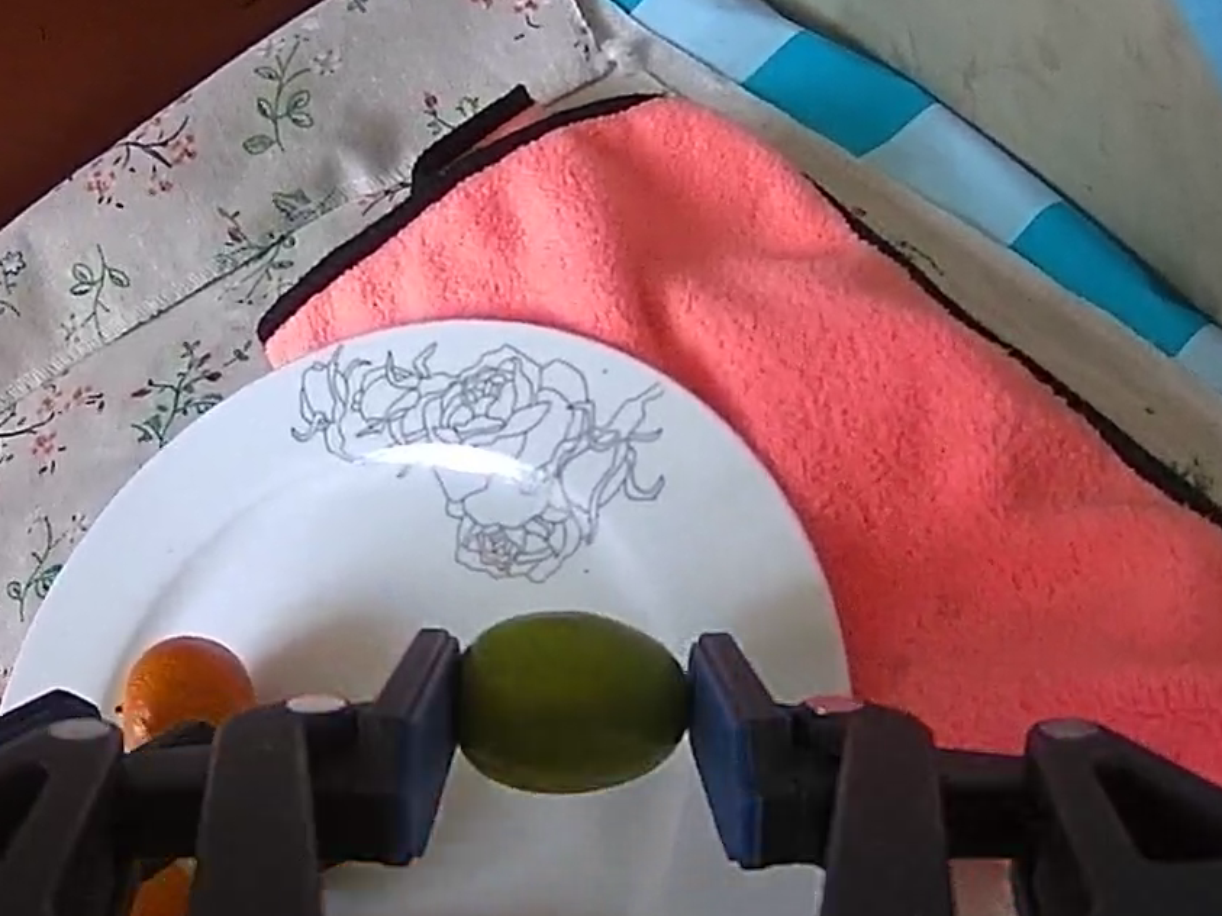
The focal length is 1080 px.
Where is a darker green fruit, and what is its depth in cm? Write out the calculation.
Location: (568, 705)
Opposite edges: (573, 613), (573, 793)
Size in pixels = 793 − 613 = 180 px
Real size ≈ 2.4 cm
Distance from the camera = focal length × real size / size in pixels = 1080 × 2.4 / 180 = 14.4 cm
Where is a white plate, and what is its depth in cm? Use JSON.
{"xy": [76, 573], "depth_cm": 26.1}
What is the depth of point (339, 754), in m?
0.099
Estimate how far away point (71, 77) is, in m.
0.343
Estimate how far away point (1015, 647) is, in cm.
16.6
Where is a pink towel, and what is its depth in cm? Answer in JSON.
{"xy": [945, 474], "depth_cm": 19.3}
